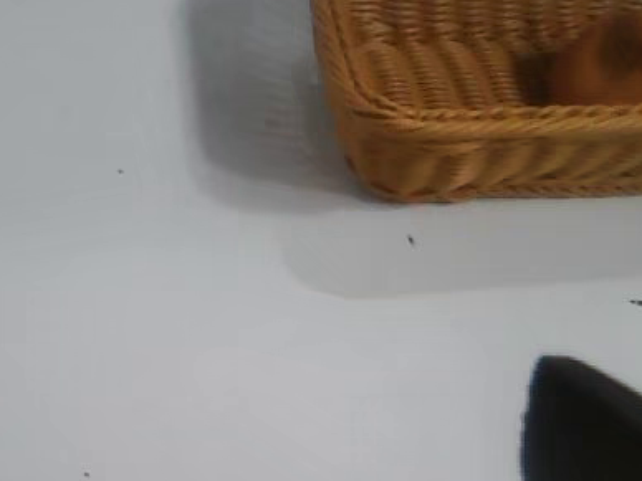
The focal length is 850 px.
> How long would a straight line from point (x=310, y=285) to the basket at pixel (x=487, y=141) be?
That's roughly 10.4 centimetres.
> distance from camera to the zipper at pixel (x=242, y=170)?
I can't see the zipper here.
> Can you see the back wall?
no
